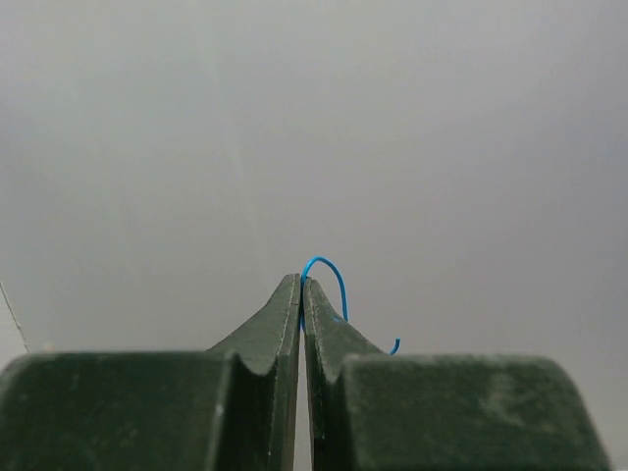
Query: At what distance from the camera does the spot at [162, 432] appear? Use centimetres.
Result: 3.0
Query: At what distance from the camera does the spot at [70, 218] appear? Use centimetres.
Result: 53.7
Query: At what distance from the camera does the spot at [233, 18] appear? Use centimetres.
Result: 49.6
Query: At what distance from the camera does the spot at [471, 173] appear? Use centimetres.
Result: 56.1
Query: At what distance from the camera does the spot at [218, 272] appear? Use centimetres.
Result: 56.4
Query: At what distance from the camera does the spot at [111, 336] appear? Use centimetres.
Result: 57.1
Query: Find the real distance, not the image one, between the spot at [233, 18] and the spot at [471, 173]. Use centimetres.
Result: 39.3
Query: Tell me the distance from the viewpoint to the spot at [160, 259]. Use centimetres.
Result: 55.5
